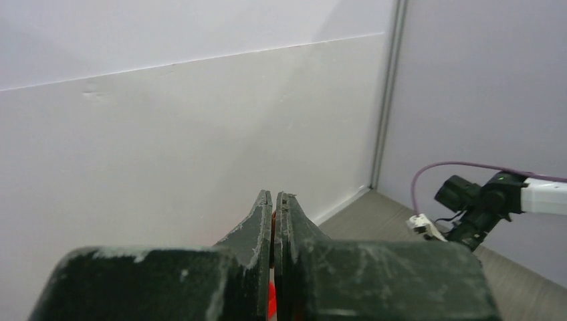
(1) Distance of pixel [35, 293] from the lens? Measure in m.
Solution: 0.50 m.
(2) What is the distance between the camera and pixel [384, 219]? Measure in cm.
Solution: 99 cm.
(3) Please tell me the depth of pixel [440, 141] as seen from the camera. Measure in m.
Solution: 0.92 m.
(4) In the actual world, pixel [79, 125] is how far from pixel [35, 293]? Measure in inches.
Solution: 12 in.
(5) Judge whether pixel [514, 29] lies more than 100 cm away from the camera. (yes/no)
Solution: No.
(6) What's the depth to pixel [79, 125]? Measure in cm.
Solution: 46 cm.
